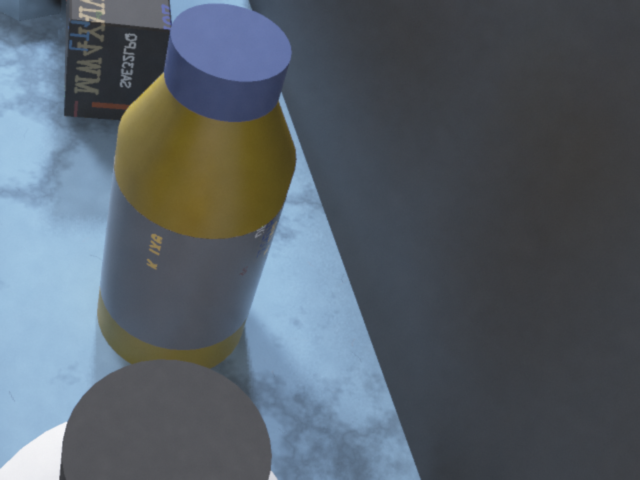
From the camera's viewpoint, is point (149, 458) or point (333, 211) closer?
point (149, 458)

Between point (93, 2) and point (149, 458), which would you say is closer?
point (149, 458)

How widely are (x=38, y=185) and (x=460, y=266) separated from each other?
159 millimetres

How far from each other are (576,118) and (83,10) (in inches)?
7.61

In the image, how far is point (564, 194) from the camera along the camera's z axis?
214mm

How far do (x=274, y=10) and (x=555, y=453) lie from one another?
0.247 meters

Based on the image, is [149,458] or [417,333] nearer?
[149,458]

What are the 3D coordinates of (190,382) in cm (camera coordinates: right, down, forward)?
(-2.0, 2.2, 14.0)

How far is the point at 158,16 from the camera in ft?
1.103

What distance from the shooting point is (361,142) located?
32.1 cm

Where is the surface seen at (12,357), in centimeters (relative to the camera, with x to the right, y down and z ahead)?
(-9.5, 3.6, 28.4)

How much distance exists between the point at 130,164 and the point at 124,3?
121 millimetres

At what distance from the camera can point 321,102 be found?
0.355 metres

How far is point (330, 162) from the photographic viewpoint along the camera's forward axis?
1.146ft

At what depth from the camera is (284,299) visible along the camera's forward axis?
325mm

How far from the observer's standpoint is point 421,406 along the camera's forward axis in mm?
288

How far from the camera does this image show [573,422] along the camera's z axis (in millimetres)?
215

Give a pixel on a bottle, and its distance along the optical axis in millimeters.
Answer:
(197, 190), 233 millimeters
